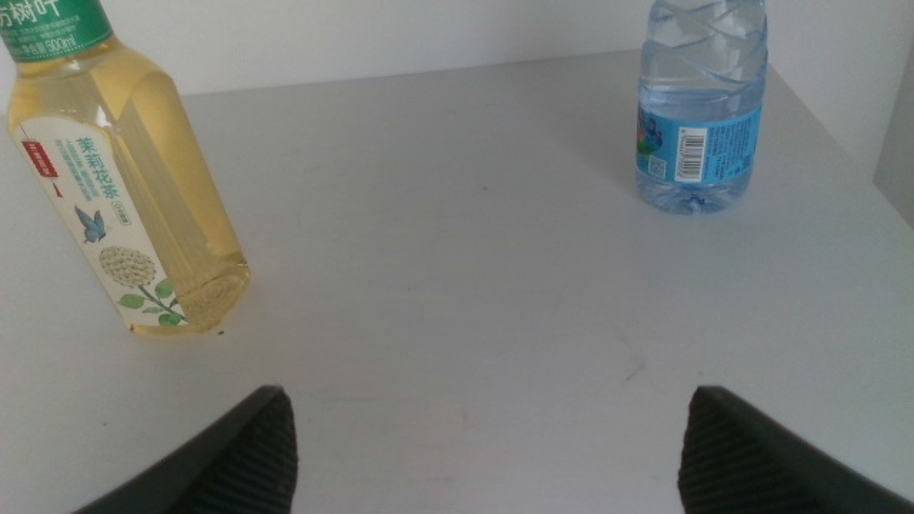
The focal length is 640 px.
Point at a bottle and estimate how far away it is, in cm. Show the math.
Position in the image: (100, 126)
Endpoints: (51, 199), (186, 118)
Size in pixels = sqrt((186 - 51)^2 + (199 - 118)^2) = 157 px
Real size: about 6.9 cm
Depth = focal length * real size / size in pixels = 640 * 6.9 / 157 = 28.1 cm
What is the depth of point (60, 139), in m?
0.27
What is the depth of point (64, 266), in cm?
41.8
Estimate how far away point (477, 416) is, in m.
0.28
